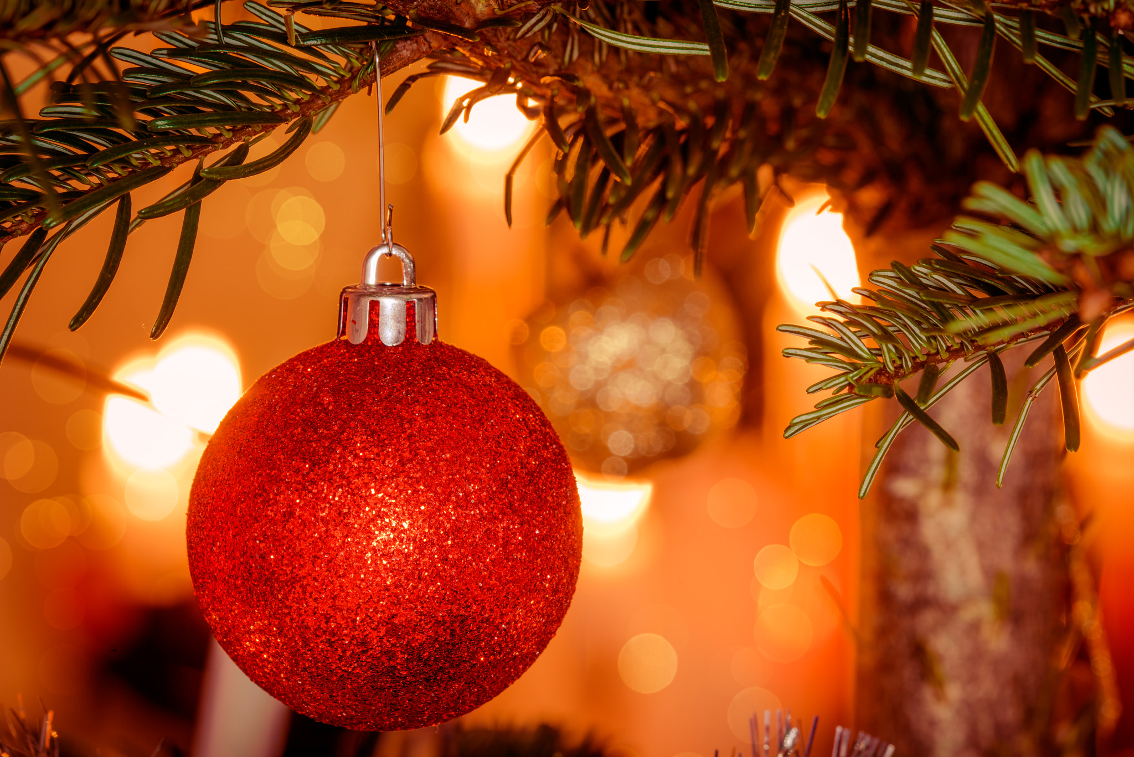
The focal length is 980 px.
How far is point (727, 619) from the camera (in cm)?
38.4
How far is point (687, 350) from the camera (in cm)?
30.6
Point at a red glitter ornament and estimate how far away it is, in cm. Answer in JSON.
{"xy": [385, 521], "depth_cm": 13.0}
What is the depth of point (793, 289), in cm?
35.1
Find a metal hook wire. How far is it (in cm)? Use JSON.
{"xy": [381, 153], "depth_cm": 14.3}
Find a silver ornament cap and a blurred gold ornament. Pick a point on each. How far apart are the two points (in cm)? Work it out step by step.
Silver ornament cap: pixel (388, 302), depth ≈ 14.1 cm
Blurred gold ornament: pixel (635, 365), depth ≈ 30.5 cm
Gap across the image ≈ 4.7 cm
Depth gap = 30.5 − 14.1 = 16.4 cm
Straight-line distance = √(gap across the image² + depth gap²) = √(4.7² + 16.4²) = 17.1 cm
